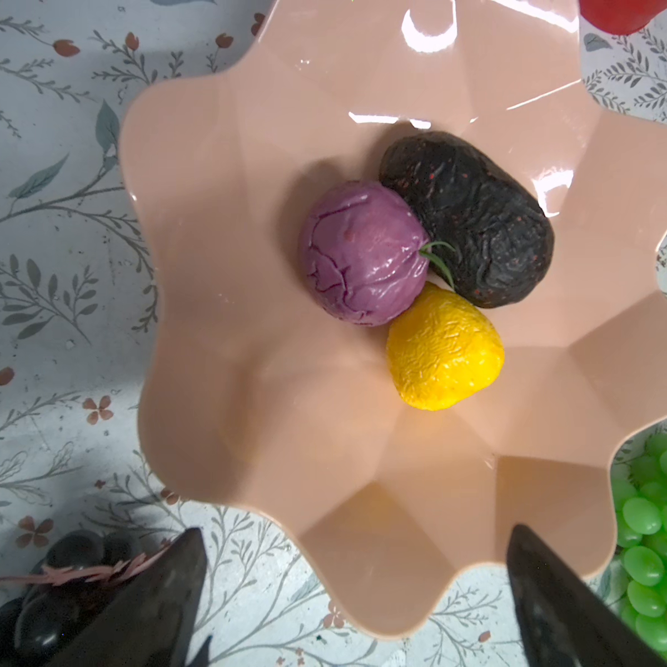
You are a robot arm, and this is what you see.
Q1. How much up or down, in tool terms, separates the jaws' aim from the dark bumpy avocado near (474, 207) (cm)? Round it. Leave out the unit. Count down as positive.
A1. -6

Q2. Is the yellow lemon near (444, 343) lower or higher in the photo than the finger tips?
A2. higher

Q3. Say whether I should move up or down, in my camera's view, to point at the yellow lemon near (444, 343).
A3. up

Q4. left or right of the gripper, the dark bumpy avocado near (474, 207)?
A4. right

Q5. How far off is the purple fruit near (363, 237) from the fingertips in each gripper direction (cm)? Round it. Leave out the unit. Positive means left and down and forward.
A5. (-1, -5, +8)

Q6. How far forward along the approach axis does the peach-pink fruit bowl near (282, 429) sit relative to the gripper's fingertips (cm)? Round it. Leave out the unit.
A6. 6

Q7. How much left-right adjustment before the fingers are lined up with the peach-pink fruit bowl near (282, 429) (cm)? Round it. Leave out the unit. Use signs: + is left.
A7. +3

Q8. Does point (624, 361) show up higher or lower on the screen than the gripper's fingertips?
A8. higher

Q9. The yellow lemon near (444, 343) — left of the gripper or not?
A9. no

